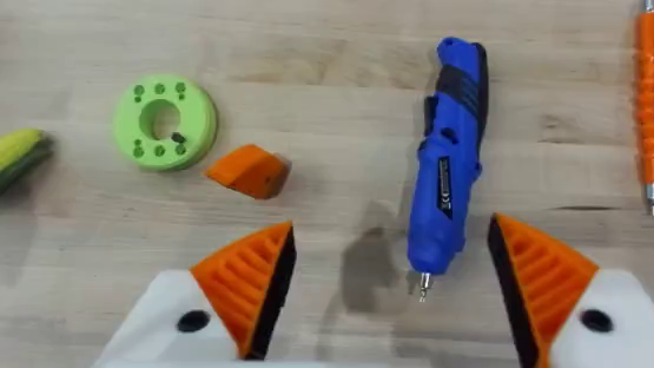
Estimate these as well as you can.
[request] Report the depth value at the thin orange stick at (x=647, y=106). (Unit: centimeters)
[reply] roughly 38.3cm
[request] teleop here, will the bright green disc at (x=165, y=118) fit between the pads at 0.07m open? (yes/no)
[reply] no
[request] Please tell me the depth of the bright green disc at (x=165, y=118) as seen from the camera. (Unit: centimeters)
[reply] roughly 40.7cm
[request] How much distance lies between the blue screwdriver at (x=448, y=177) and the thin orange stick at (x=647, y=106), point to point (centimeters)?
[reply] roughly 19.6cm
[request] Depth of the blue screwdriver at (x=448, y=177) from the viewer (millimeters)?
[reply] roughly 350mm
